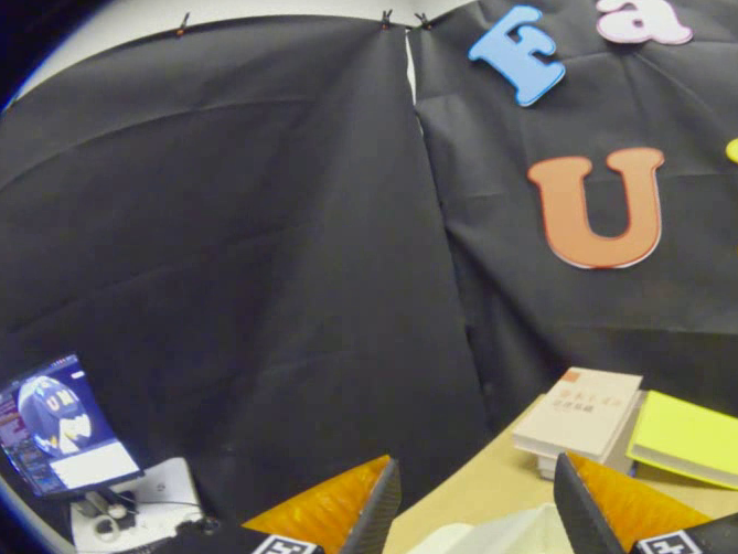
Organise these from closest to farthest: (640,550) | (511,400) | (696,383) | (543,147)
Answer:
(640,550), (696,383), (543,147), (511,400)

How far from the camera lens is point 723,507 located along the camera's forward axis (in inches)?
7.75

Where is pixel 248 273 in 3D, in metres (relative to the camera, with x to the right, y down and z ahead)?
(-0.279, -0.016, 0.782)

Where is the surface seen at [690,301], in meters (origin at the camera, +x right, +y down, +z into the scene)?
(0.630, 0.038, 0.494)

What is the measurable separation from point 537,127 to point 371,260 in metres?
0.556

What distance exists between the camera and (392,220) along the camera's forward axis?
2.968ft

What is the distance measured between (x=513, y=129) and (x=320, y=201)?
0.514 meters

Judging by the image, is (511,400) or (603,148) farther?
(511,400)

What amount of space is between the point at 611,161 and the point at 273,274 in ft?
2.620

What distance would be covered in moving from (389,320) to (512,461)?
49.1 cm

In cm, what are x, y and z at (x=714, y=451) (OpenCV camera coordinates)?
(48.1, 29.0, 26.3)

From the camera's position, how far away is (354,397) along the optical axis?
846 mm

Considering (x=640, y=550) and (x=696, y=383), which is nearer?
(x=640, y=550)

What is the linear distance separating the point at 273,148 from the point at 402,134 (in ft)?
1.174

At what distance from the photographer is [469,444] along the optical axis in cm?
94.9

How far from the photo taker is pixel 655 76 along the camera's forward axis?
0.442 metres

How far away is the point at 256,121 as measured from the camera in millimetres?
785

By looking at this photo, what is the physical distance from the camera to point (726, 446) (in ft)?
0.859

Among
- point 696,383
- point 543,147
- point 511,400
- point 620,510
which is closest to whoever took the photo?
point 620,510

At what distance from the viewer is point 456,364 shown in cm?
94.6

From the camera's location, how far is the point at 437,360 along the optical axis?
36.57 inches

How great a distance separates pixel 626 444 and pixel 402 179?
0.856 meters
